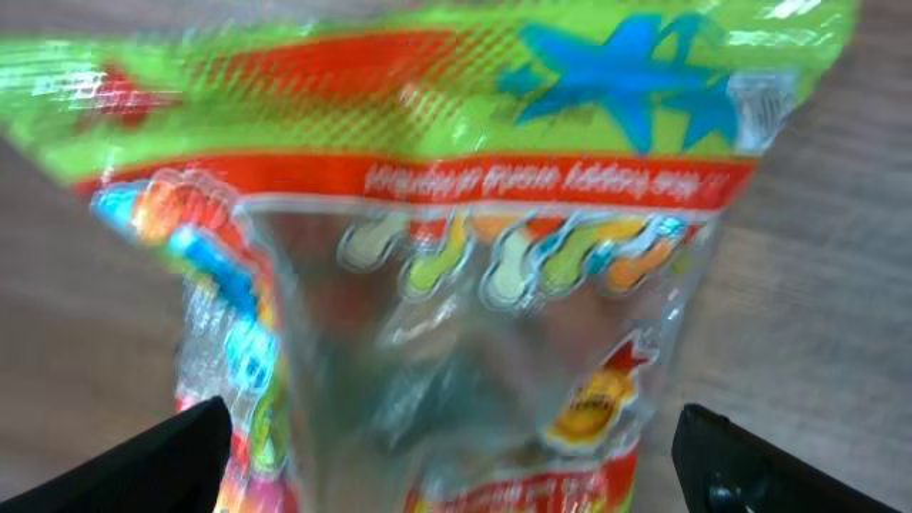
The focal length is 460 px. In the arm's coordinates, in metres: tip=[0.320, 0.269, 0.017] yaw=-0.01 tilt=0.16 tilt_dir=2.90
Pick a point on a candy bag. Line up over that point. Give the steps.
Candy bag: at (470, 271)
Where the gripper would land: (462, 375)
Error right in the image: about 0.001 m
Error up in the image: about 0.026 m
Image right, in the arm's axes = (cos(yaw), sin(yaw)) = (cos(-0.01), sin(-0.01)) = (1.000, -0.010)
Image up, in the arm's axes = (-sin(yaw), cos(yaw)) = (0.010, 1.000)
Move = error right * image right + error up * image up = 0.001 * (1.000, -0.010) + 0.026 * (0.010, 1.000) = (0.001, 0.026) m
New position = tip + move = (0.320, 0.269) + (0.001, 0.026) = (0.321, 0.295) m
Length of the move = sqrt(0.001^2 + 0.026^2) = 0.026 m
Lined up before the move (within 0.02 m)? 0.026 >= 0.02, so no
